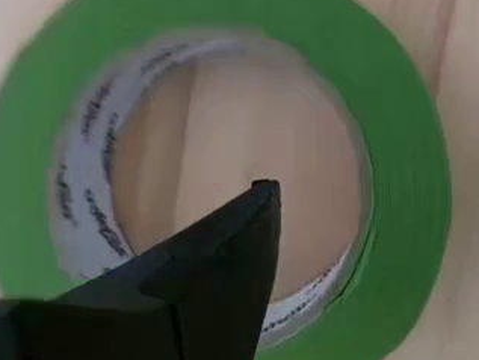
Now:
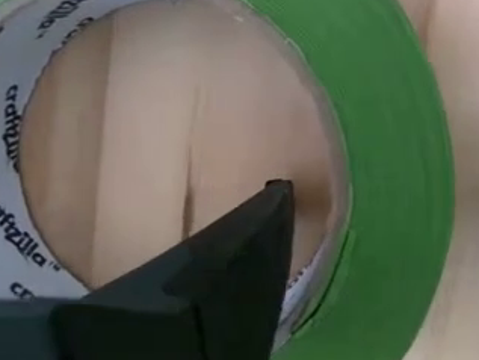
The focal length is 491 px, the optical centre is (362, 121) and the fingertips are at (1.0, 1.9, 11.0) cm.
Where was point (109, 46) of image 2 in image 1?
[191, 84]
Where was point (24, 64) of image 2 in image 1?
[126, 97]
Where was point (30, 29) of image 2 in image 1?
[137, 70]
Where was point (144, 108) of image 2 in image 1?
[215, 132]
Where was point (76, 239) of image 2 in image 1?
[154, 236]
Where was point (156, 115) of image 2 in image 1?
[224, 138]
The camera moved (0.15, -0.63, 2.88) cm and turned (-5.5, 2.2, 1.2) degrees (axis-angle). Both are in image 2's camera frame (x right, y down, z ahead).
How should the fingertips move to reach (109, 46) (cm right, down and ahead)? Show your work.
In image 1: (191, 84)
Lens distortion: small
Corrected for the turn = (191, 84) rotated by (5.5, -2.2, -1.2) degrees = (166, 39)
Parallax in x = 166 - 109 = 57 px
Pixels from centre = 166 - 362 = -196 px
Depth = (focal length * move right - pixels from centre * move ahead) / parallax = (491 * 0.15 - (-196) * 2.88) / 57 = (73.65 - (-564.48)) / 57 = 638.13 / 57 = 11.2 cm
Right of the camera = (x - centre x) * depth / focal length = (109 - 362) * 11.2 / 491 = -5.8 cm
Down from the camera = (y - centre y) * depth / focal length = (46 - 121) * 11.2 / 491 = -1.7 cm
From the fingertips = (right, down, depth) - fingertips = (-5.8, -1.7, 11.2) - (1.0, 1.9, 11.0) = (-6.8, -3.6, 0.2) cm
Would the fingertips close on that exact spot? no
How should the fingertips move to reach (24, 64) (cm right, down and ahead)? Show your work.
In image 1: (126, 97)
Lens distortion: small
Corrected for the turn = (126, 97) rotated by (5.5, -2.2, -1.2) degrees = (99, 54)
Parallax in x = 99 - 24 = 75 px
Pixels from centre = 99 - 362 = -263 px
Depth = (focal length * move right - pixels from centre * move ahead) / parallax = (491 * 0.15 - (-263) * 2.88) / 75 = (73.65 - (-757.44)) / 75 = 831.09 / 75 = 11.1 cm
Right of the camera = (x - centre x) * depth / focal length = (24 - 362) * 11.1 / 491 = -7.6 cm
Down from the camera = (y - centre y) * depth / focal length = (64 - 121) * 11.1 / 491 = -1.3 cm
From the fingertips = (right, down, depth) - fingertips = (-7.6, -1.3, 11.1) - (1.0, 1.9, 11.0) = (-8.6, -3.2, 0.1) cm
Would the fingertips close on that exact spot? no
